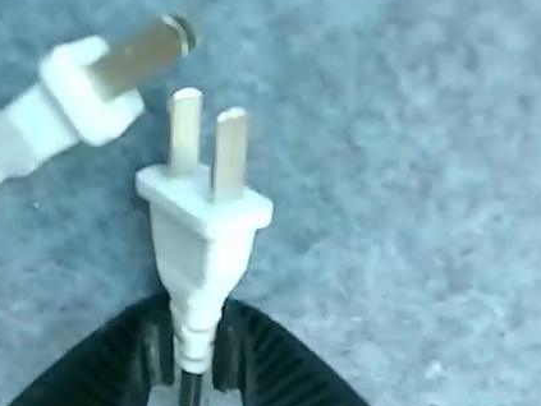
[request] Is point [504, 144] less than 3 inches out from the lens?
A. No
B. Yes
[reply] A
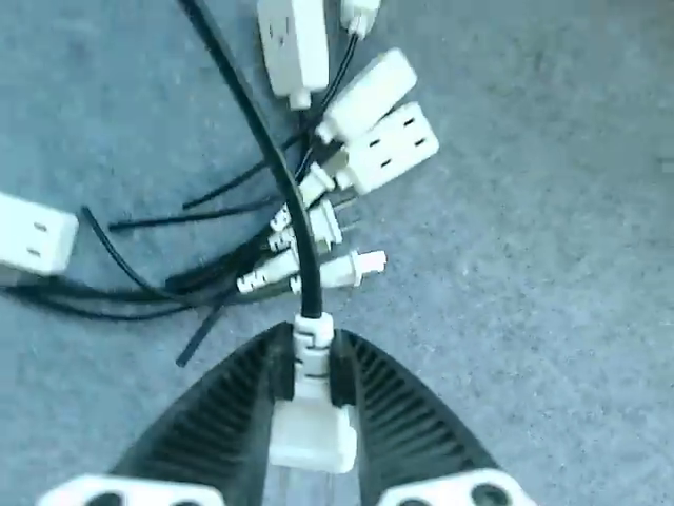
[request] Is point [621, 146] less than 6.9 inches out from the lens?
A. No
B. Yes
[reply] A
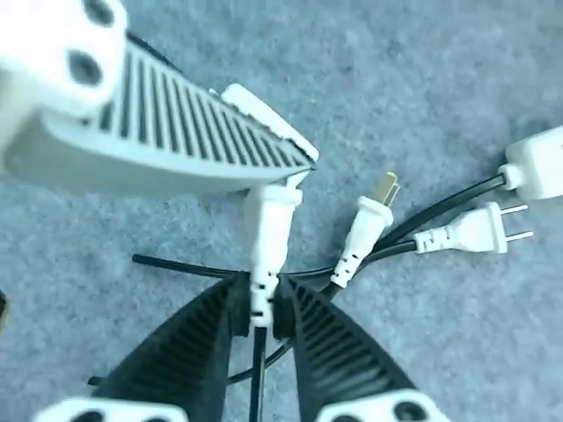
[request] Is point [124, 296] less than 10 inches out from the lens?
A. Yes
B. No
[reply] A
